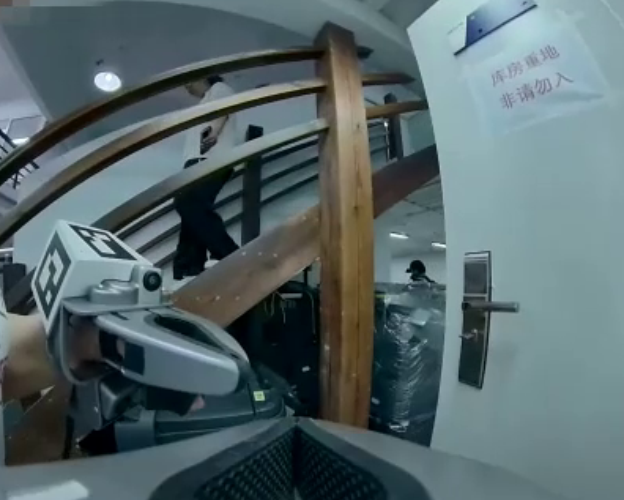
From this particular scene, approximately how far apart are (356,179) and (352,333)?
22.92 inches

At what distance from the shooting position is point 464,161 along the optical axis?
59.5 centimetres

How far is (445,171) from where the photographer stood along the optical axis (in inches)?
25.66

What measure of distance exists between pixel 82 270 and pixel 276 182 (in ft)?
7.96

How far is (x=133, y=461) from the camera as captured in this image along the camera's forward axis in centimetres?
3.8

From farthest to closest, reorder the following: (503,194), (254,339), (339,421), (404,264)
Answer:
1. (404,264)
2. (254,339)
3. (339,421)
4. (503,194)

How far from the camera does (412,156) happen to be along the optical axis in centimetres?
138.5

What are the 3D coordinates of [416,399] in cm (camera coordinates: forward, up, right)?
(113.6, -83.7, 62.5)

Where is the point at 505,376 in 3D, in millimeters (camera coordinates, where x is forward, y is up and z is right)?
(417, -267, 459)

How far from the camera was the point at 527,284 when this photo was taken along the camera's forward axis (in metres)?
0.42

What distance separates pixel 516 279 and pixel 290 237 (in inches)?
28.80

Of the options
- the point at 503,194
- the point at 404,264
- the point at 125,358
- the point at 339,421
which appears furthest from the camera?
the point at 404,264

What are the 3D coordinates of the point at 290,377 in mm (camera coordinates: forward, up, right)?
(1343, -795, -133)

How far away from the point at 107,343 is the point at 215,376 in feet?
0.29

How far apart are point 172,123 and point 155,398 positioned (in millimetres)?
801

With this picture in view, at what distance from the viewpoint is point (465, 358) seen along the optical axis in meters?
0.52

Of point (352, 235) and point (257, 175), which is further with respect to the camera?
point (257, 175)

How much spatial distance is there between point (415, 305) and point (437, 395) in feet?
2.01

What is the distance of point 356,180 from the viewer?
0.92m

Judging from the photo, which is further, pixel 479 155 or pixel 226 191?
pixel 226 191

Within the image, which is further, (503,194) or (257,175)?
(257,175)

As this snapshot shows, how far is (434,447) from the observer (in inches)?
20.73

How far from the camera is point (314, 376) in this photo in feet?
4.55
